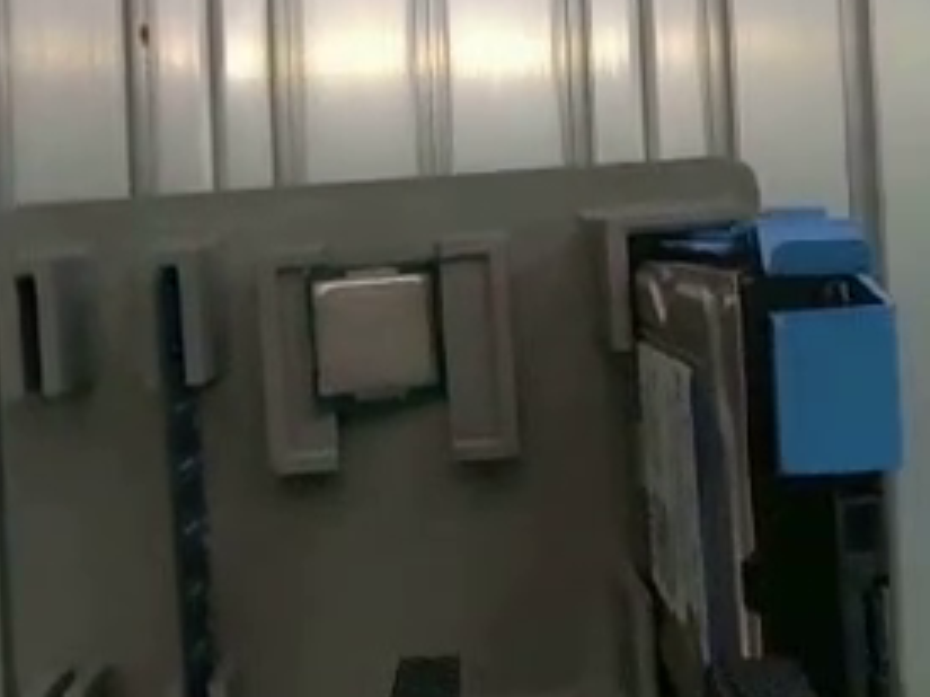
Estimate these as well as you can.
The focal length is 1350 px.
**Question:** So how far is the disk at <732, 458> from the square chip at <370, 333>?
a: 1.2 inches
b: 0.6 inches
c: 5.8 inches
d: 2.7 inches
**Answer:** c

**Question:** Please check if the square chip at <370, 333>'s width goes beyond 0.5 inches.
a: Yes
b: No
**Answer:** a

**Question:** What distance is the holder at <109, 495> from the camera at?
a: 7.0 inches
b: 14.1 inches
**Answer:** b

**Question:** Which is nearer to the camera, would you say: the square chip at <370, 333> or the disk at <732, 458>?
a: the square chip
b: the disk
**Answer:** b

